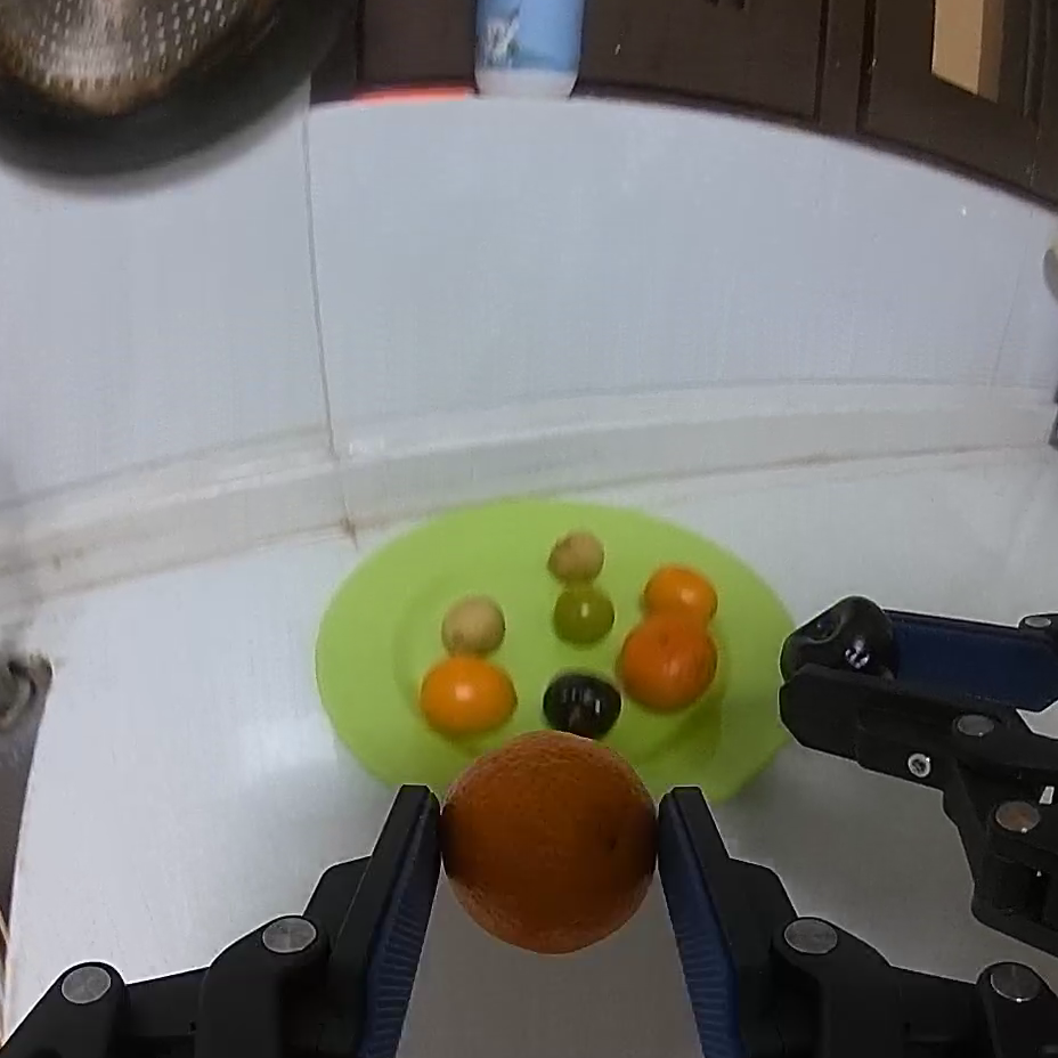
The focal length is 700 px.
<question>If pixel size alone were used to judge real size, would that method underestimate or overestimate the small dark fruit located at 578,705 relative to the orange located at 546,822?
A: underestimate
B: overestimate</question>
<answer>A</answer>
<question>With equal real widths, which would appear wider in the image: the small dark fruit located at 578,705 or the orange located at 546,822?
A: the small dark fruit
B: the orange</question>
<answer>B</answer>
